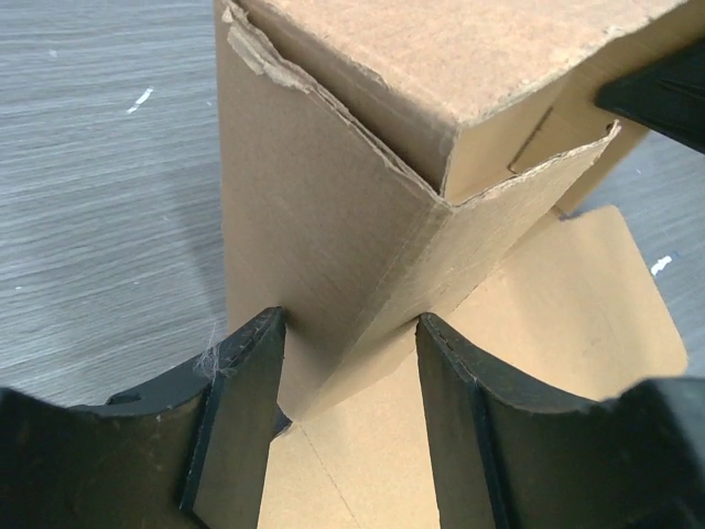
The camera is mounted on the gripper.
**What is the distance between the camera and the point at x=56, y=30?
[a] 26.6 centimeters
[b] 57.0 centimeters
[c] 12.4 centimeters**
a

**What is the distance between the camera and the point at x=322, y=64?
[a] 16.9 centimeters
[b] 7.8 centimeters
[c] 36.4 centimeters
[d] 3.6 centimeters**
b

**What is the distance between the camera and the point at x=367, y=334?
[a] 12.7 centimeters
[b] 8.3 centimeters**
a

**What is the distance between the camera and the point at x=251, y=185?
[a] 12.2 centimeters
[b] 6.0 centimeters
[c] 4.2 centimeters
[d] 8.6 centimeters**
a

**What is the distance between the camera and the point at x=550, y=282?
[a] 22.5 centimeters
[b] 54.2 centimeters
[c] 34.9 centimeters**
c

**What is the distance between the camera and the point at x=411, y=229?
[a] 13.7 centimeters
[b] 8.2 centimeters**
b

